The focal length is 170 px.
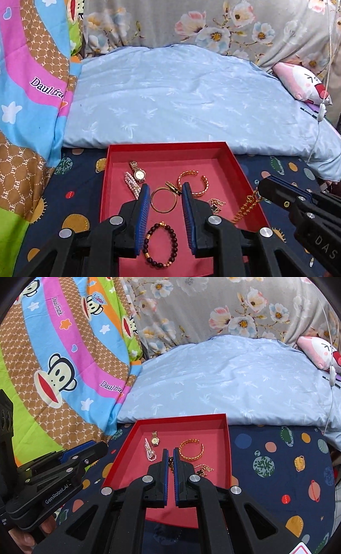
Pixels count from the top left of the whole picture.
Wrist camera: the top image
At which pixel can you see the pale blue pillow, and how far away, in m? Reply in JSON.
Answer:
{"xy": [178, 107], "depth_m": 0.461}

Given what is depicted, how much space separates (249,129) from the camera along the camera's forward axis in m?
0.428

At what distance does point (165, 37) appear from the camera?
0.909m

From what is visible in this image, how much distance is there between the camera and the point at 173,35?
0.898 meters

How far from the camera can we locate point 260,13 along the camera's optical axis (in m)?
0.724

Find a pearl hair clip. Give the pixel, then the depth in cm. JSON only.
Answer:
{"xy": [133, 185], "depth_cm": 28.2}

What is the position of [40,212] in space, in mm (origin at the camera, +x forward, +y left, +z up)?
(217, 230, -130)

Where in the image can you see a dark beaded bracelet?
(160,245)

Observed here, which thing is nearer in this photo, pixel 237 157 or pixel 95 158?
pixel 95 158

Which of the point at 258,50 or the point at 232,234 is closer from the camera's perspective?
the point at 232,234

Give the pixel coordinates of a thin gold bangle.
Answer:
[164,200]

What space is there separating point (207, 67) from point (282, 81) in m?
0.536

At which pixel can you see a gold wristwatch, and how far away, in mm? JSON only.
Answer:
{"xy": [138, 173], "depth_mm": 308}

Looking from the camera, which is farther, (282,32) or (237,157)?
(282,32)

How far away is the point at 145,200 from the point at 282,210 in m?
0.322

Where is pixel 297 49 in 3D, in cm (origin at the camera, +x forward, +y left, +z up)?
(80.1, -86.0, 60.6)

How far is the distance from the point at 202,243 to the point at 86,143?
32.8 cm

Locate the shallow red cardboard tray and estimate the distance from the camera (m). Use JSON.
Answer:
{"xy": [120, 155], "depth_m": 0.321}

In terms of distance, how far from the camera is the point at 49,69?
1.281 ft

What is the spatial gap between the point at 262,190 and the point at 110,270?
0.140 m

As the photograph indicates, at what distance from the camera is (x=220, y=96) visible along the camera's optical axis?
0.565m

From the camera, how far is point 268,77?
0.931m

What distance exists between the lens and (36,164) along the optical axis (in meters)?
0.245
